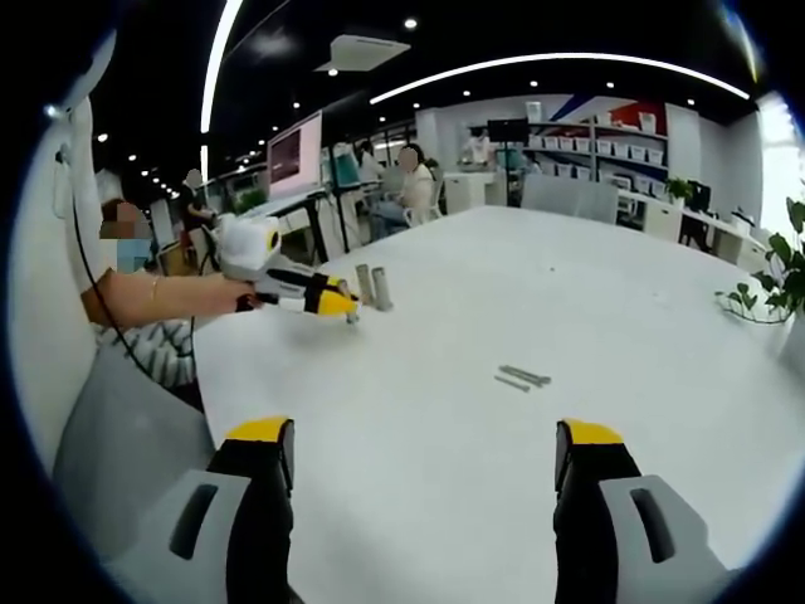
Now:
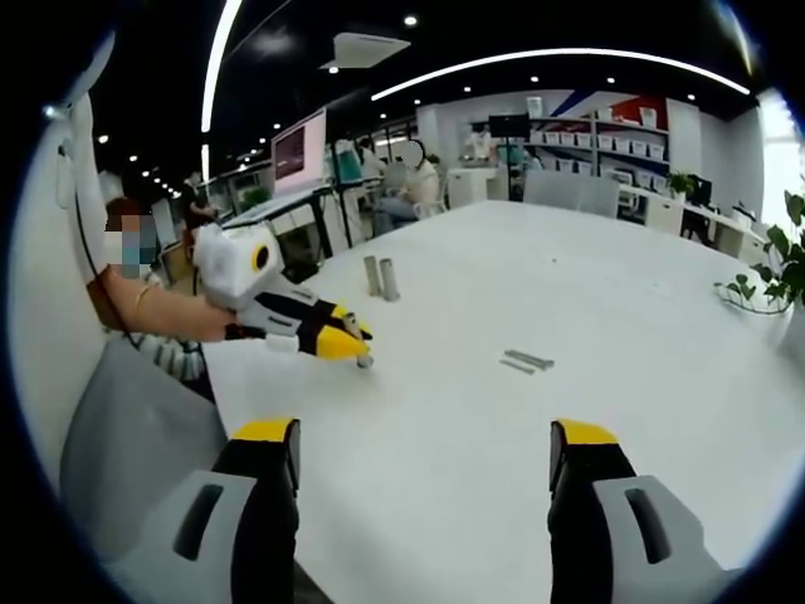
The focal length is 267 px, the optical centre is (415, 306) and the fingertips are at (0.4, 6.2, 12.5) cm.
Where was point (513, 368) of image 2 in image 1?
[508, 385]
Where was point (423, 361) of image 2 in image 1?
[415, 374]
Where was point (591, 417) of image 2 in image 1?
[594, 419]
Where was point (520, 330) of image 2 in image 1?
[516, 342]
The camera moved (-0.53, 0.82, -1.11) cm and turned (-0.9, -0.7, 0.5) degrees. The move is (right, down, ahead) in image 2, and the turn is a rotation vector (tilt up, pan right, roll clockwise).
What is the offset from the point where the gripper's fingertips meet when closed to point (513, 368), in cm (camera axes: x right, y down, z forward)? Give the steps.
Same point in image 1: (508, 385)
Lens distortion: too large to triangulate
Depth ≈ 26.3 cm
Right of the camera ≈ 10.3 cm
Down from the camera ≈ 6.5 cm
Offset = (right, down, depth) - fingertips = (10.3, 6.5, 26.3) - (0.4, 6.2, 12.5) = (9.9, 0.3, 13.8) cm
Between the fingers? no
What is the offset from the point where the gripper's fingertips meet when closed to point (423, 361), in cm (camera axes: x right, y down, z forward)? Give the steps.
Same point in image 1: (415, 374)
Lens distortion: small
Without the rotation = (415, 374) rotated by (0.9, 0.7, -0.5) degrees = (419, 370)
Disparity in y = 370 - 361 = 9 px, too small to triangulate
Depth ≈ 29.1 cm
Right of the camera = (x - centre x) * depth / focal length = (423 - 415) * 29.1 / 267 = 0.9 cm
Down from the camera = (y - centre y) * depth / focal length = (361 - 306) * 29.1 / 267 = 6.0 cm
Offset = (right, down, depth) - fingertips = (0.9, 6.0, 29.1) - (0.4, 6.2, 12.5) = (0.5, -0.2, 16.6) cm
Between the fingers? no
